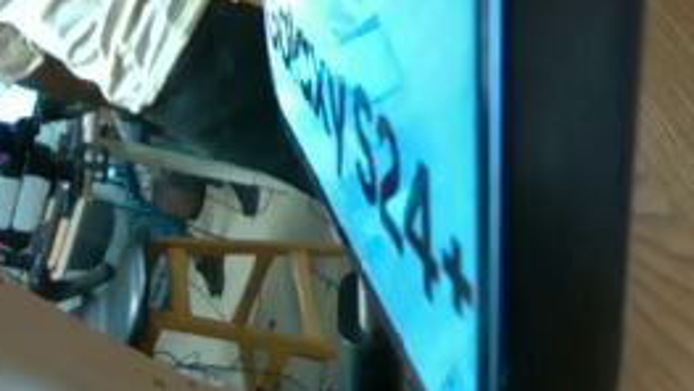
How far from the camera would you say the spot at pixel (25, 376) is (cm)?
approx. 41.3 centimetres
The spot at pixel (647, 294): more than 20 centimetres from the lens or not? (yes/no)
yes
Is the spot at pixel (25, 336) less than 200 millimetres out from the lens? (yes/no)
no
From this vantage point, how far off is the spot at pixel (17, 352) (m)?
approx. 0.414 metres
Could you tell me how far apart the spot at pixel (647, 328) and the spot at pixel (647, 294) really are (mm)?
approx. 16 millimetres
